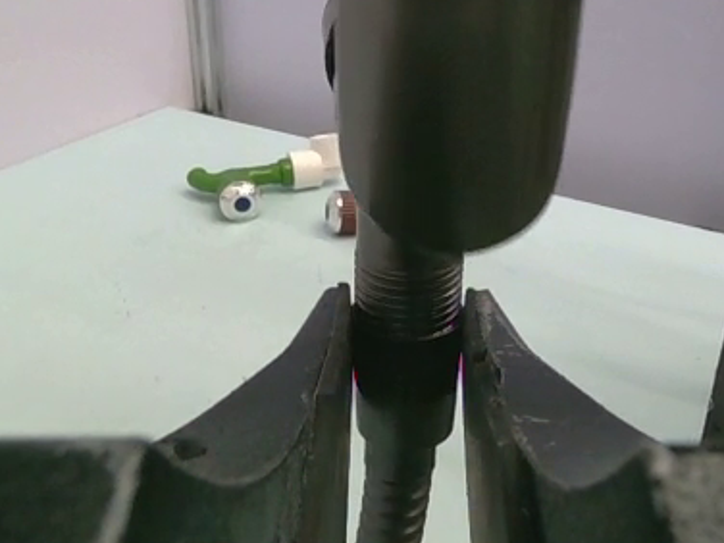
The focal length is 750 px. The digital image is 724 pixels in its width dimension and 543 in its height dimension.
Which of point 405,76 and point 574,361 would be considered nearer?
point 405,76

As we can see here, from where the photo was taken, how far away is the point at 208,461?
0.116 feet

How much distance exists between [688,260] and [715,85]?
0.617 ft

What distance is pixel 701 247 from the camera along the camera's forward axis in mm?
655

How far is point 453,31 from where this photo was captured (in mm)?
90

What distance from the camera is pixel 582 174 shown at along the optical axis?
80.2cm

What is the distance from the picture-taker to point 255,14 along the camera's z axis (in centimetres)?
93.7

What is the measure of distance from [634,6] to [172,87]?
576 mm

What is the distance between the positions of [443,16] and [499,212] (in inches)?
1.09

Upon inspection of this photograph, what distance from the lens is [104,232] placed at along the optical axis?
2.221 ft

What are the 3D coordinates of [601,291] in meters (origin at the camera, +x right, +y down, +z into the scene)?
(0.192, 0.016, 0.591)

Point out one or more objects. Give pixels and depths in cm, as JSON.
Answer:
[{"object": "threaded stub", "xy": [409, 280], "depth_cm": 12.3}]

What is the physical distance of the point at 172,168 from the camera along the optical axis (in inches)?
31.23

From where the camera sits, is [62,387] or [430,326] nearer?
[430,326]

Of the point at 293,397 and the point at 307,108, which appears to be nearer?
the point at 293,397

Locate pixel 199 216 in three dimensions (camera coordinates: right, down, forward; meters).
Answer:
(-0.148, -0.051, 0.703)

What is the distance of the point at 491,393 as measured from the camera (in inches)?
3.57

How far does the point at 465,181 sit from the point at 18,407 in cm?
45.4
